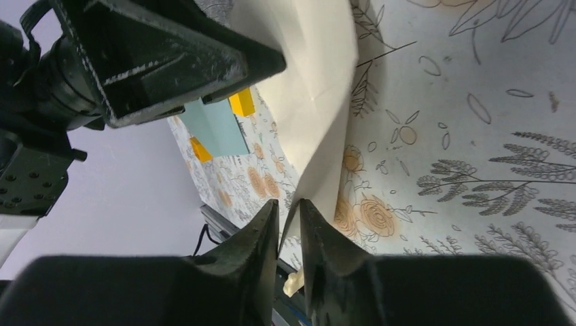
1. In this wrist-cam shot, is the yellow block at pixel (244,106) right of the fingers? True or false?
false
2. Does the TCP fall short of the yellow block at pixel (244,106) after 25 centimeters along its heading? True or false?
false
